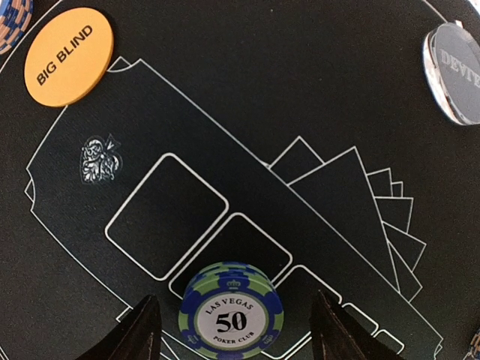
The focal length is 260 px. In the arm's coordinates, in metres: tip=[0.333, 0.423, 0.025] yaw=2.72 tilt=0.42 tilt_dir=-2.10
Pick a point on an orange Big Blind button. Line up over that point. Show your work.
Orange Big Blind button: at (69, 55)
Spot straight below the gripper: (236, 309)
Gap right in the picture ~ -0.073 m
Gap up in the picture ~ 0.107 m
Picture right, in the arm's axes = (cos(yaw), sin(yaw)) = (cos(2.72), sin(2.72)) = (-0.912, 0.409)
Picture up, in the arm's axes = (-sin(yaw), cos(yaw)) = (-0.409, -0.912)
Move = gap right * picture right + gap up * picture up = -0.073 * (-0.912, 0.409) + 0.107 * (-0.409, -0.912) = (0.023, -0.127) m
Target = tip + move = (0.333, 0.423) + (0.023, -0.127) = (0.356, 0.296) m
Distance to move = sqrt(0.023**2 + (-0.127)**2) = 0.129 m
Lined up before moving (within 0.02 m)? 0.129 >= 0.02, so no
